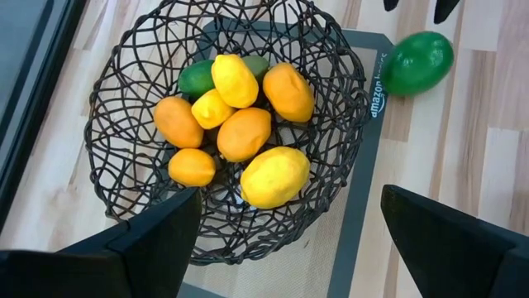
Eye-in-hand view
left or right to line up w/ the yellow lemon located at (234, 79)? Tell me briefly. Left, as far as I can tell.
Is the gripper lined up with the yellow fruit located at (274, 178) to within 0.035 metres? True or false? False.
How far to go forward till I'm level with the yellow lemon located at (234, 79) (meters)? Roughly is fine. Tell me briefly. The yellow lemon located at (234, 79): 0.22 metres.
left or right of the gripper, the orange fruit located at (178, 127)? Tell me briefly. The orange fruit located at (178, 127)? left.
Does the ray from the fingers go within 0.05 metres of the basket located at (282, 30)? True or false? False.
Along the approach axis only, how far from the fingertips to the yellow fruit located at (274, 178) (meters)? Roughly is fine. Answer in a sentence. That'd be 0.17 metres.
How far forward along the approach axis does the orange fruit located at (178, 127) sit relative to the gripper's fingertips (meters)? Roughly is fine. Tell me briefly. Around 0.24 metres forward.
